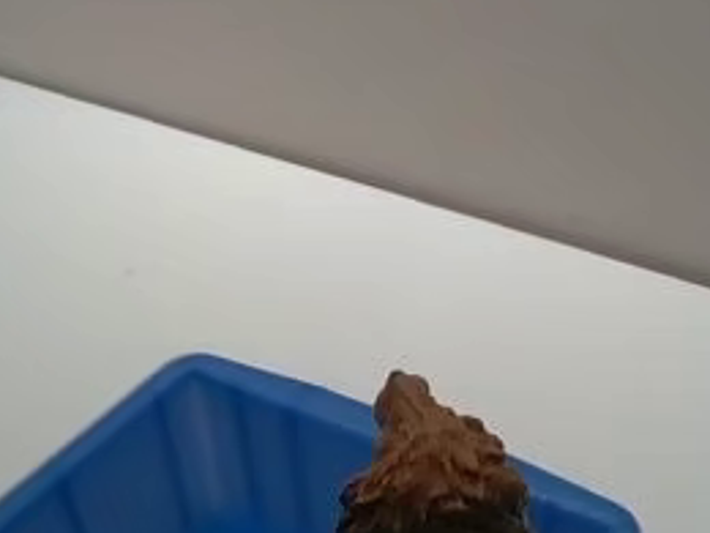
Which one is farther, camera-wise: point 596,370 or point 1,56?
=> Point 1,56
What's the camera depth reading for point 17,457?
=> 45.5 cm
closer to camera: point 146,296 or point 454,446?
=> Point 454,446
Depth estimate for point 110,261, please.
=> 58.1 cm
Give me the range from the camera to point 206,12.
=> 66.3 cm
